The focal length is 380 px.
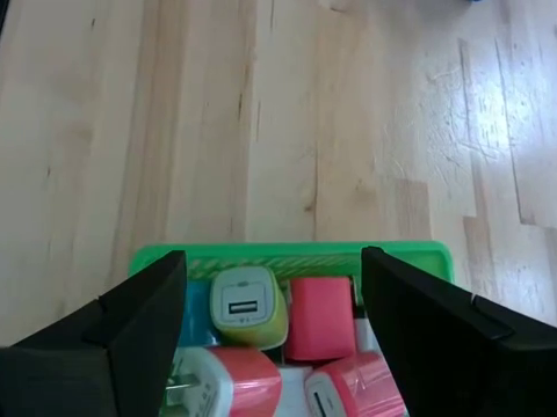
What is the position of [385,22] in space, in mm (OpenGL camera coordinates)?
(83, 145, -299)

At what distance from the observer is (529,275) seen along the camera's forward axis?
0.995 feet

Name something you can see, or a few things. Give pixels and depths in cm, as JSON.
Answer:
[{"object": "green tray", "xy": [282, 250], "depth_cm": 16.5}]

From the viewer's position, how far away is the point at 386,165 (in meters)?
0.270

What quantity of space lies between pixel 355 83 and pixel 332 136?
0.157ft

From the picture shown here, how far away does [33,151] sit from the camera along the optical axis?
183 mm

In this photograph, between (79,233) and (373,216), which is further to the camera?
(373,216)

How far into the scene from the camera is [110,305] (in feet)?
0.229

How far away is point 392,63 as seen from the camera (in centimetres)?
29.2

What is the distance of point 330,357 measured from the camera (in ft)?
0.595

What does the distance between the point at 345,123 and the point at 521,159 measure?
168 millimetres

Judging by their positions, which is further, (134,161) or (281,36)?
(281,36)

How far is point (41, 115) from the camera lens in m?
0.187

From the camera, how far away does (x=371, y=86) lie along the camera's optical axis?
0.917 feet

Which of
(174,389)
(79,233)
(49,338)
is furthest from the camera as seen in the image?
(79,233)

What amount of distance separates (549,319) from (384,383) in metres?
0.206

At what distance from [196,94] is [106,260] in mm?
110

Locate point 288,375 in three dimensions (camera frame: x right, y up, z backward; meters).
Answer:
(0.004, -0.078, -0.177)
